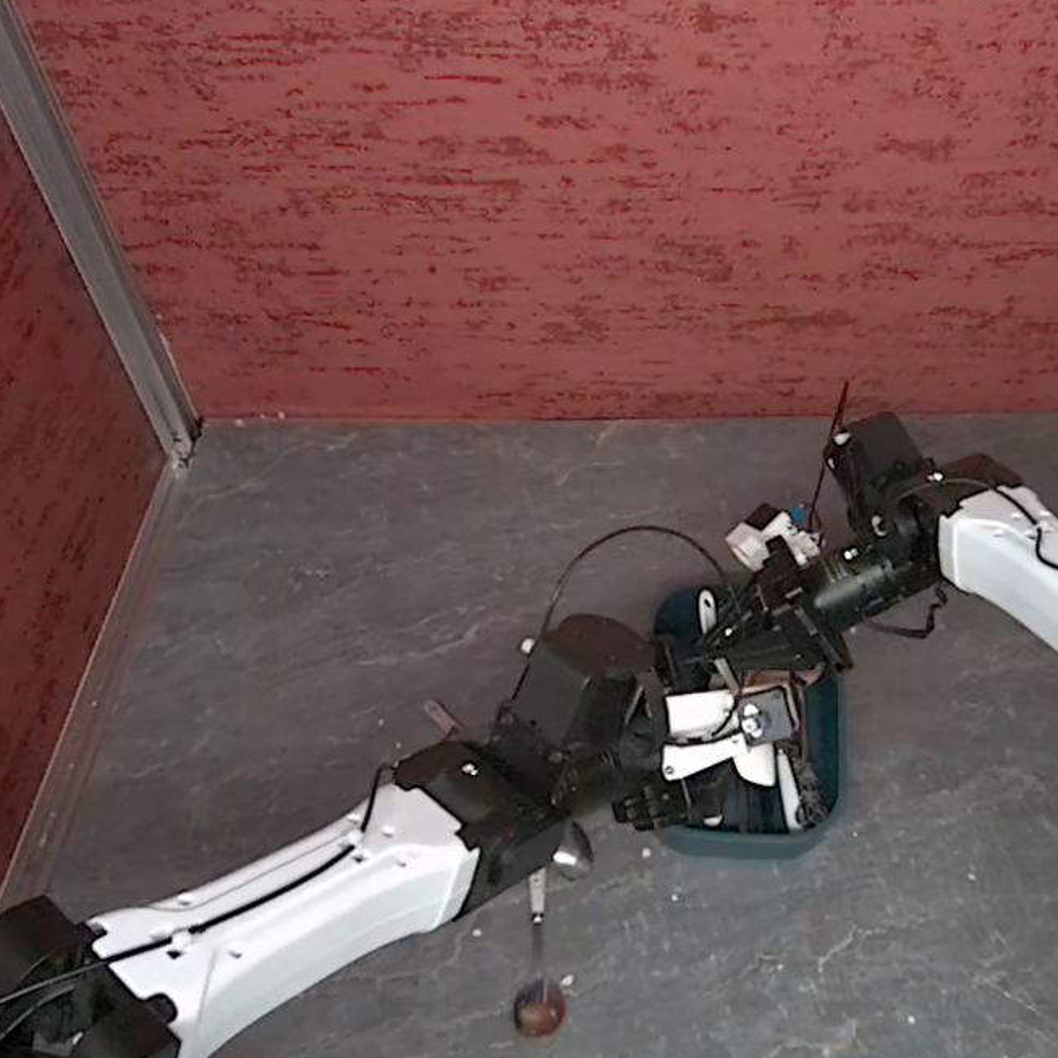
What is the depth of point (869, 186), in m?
1.037
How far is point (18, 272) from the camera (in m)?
0.980
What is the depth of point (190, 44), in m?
0.943
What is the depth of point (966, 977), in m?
0.878
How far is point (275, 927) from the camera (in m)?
0.495
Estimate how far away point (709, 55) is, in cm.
94.3
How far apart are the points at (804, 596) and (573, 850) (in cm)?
29.3
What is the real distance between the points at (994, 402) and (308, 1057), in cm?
89.3
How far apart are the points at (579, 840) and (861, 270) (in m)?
0.583
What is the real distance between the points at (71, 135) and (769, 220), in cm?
60.6
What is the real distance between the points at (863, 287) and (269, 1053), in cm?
82.3
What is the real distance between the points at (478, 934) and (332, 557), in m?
0.405
